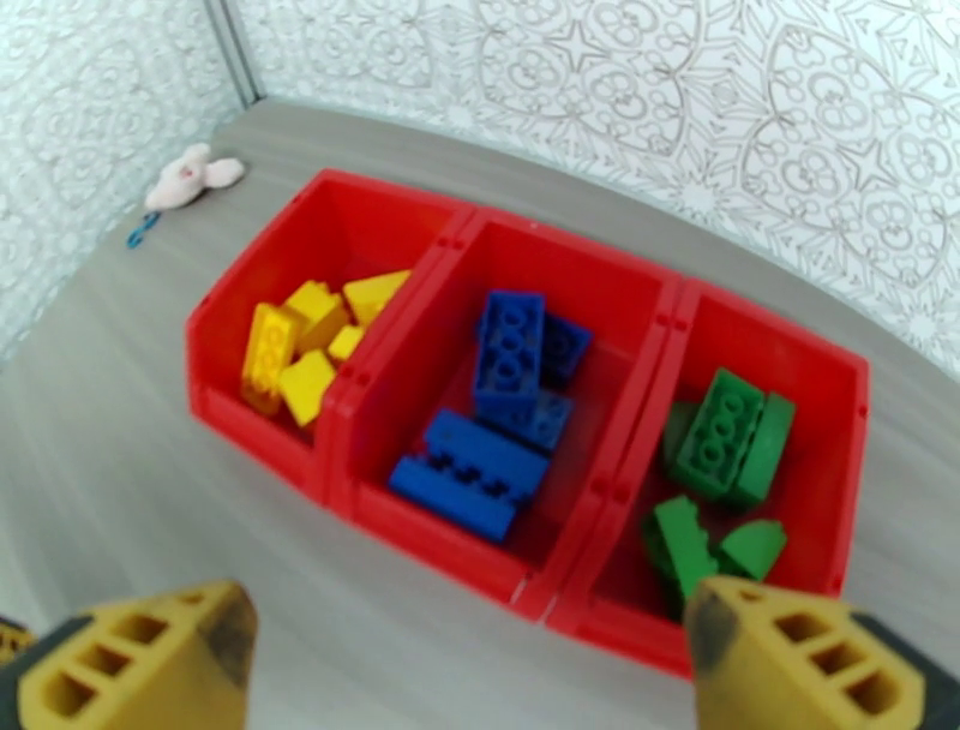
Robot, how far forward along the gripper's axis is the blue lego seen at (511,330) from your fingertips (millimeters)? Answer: 189 millimeters
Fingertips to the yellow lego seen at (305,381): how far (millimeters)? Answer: 219 millimeters
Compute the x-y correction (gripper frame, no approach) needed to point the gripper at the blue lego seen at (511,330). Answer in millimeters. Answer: 16 millimeters right, 21 millimeters down
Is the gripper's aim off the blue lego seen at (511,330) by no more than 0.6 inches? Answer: no
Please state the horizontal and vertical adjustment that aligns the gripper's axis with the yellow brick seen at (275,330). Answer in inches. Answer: 4.9 inches left, 1.1 inches down
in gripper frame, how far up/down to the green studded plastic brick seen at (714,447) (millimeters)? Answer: 57 millimeters down
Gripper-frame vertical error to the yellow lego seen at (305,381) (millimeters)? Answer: 50 millimeters down
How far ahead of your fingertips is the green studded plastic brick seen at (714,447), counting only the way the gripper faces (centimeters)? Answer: 13.0 centimeters
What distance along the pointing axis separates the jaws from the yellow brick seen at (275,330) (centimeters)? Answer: 20.8 centimeters
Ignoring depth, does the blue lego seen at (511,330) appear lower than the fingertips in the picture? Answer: no
